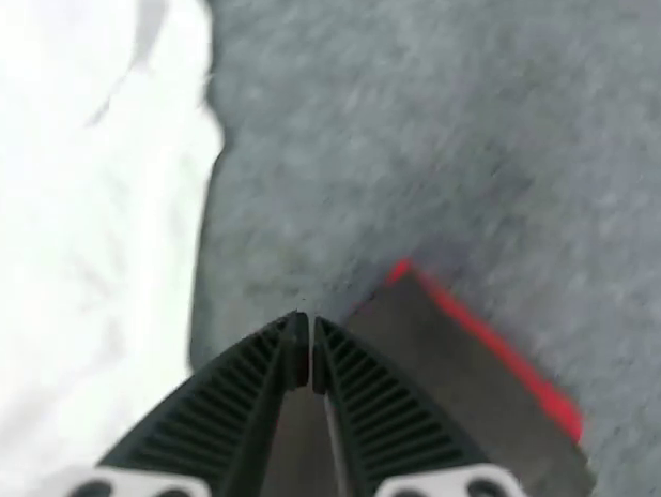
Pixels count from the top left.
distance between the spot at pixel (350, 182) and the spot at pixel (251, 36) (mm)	79
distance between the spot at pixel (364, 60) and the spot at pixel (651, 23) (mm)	176
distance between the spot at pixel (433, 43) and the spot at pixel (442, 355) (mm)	151
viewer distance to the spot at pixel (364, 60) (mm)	230
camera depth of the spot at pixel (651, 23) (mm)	269
